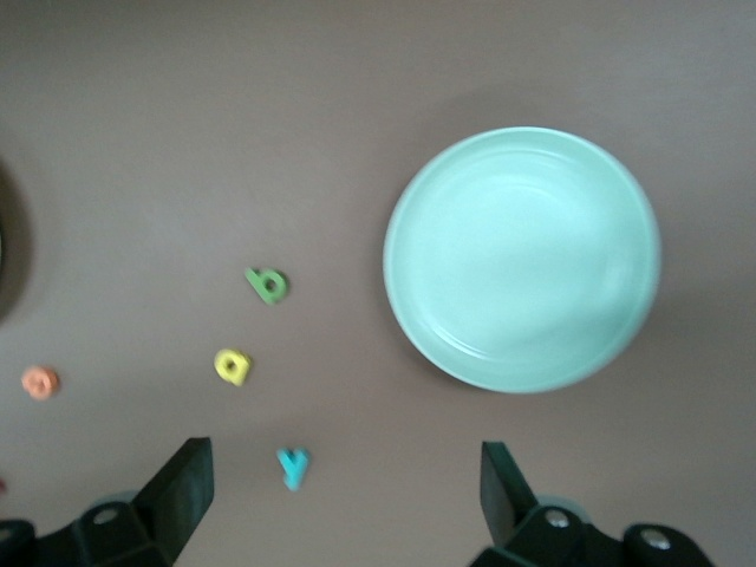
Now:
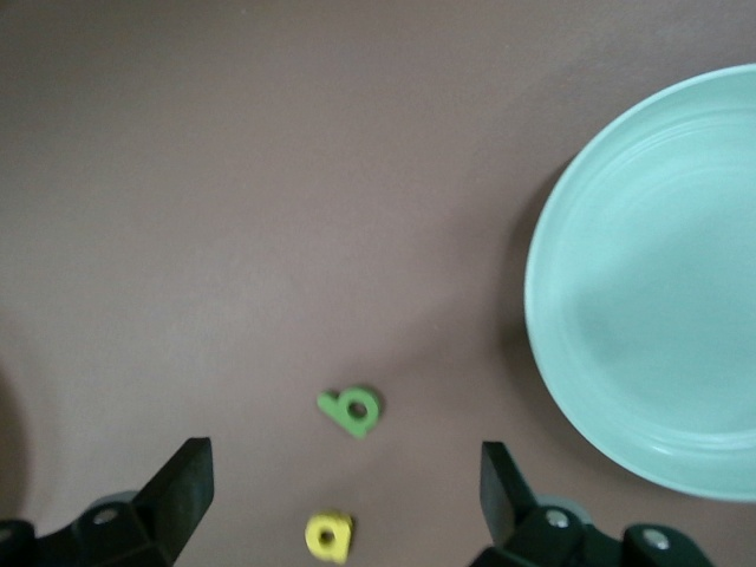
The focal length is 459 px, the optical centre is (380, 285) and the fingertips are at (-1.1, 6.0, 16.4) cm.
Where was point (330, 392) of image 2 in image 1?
[255, 269]
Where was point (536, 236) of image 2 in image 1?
[403, 198]
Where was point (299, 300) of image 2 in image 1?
[249, 203]
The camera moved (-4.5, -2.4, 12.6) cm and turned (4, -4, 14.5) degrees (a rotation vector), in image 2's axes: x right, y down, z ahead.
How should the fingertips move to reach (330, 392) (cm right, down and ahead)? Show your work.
In image 1: (255, 269)
Lens distortion: small
With the camera's turn undone = (255, 269) rotated by (-4, 4, -14.5) degrees = (292, 328)
Shift in y = 328 - 392 = -64 px
Pixels from centre = 328 - 285 = 43 px
Depth = (focal length × move down - pixels from centre × move ahead) / shift = (459 × (-2.4) - 43 × 12.6) / (-64) = (-1101.6 - 541.8) / (-64) = -1643.4 / (-64) = 25.7 cm
Right of the camera = (x - centre x) × depth / focal length = (330 - 380) × 25.7 / 459 = -2.8 cm
Down from the camera = (y - centre y) × depth / focal length = (392 - 285) × 25.7 / 459 = 6.0 cm
Offset = (right, down, depth) - fingertips = (-2.8, 6.0, 25.7) - (-1.1, 6.0, 16.4) = (-1.7, 0.0, 9.3) cm
Between the fingers? no
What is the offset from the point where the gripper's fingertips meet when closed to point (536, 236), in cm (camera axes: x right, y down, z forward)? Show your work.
In image 1: (403, 198)
Lens distortion: small
With the camera's turn undone = (403, 198) rotated by (-4, 4, -14.5) degrees = (416, 223)
Shift in x = 416 - 536 = -120 px
Pixels from centre = 416 - 380 = 36 px
Depth = (focal length × move right - pixels from centre × move ahead) / shift = (459 × (-4.5) - 36 × 12.6) / (-120) = (-2065.5 - 453.6) / (-120) = -2519.1 / (-120) = 21.0 cm
Right of the camera = (x - centre x) × depth / focal length = (536 - 380) × 21.0 / 459 = 7.1 cm
Down from the camera = (y - centre y) × depth / focal length = (236 - 285) × 21.0 / 459 = -2.2 cm
Offset = (right, down, depth) - fingertips = (7.1, -2.2, 21.0) - (-1.1, 6.0, 16.4) = (8.2, -8.2, 4.6) cm
Between the fingers? no
